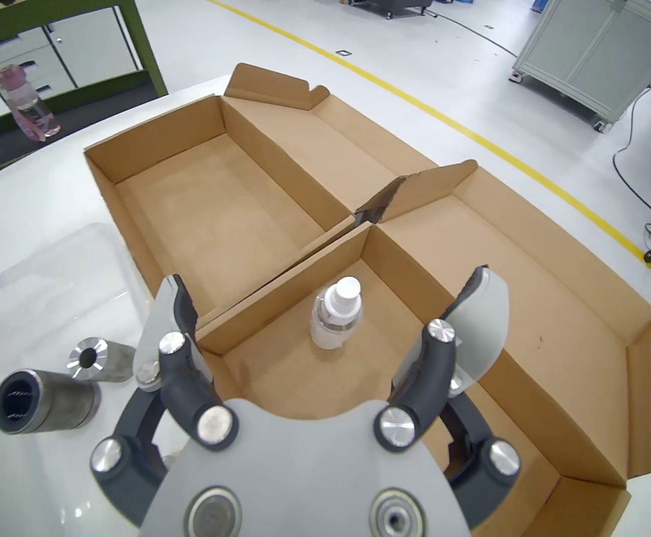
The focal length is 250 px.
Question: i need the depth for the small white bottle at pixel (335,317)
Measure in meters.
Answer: 0.168 m

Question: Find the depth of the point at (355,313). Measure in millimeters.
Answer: 169 mm

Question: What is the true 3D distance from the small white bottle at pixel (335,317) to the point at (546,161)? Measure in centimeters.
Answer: 200.2 cm

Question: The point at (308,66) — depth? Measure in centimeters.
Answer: 184.6 cm

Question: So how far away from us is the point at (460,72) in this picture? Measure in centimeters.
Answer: 191.6 cm

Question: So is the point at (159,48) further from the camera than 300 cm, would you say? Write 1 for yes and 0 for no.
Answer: 0

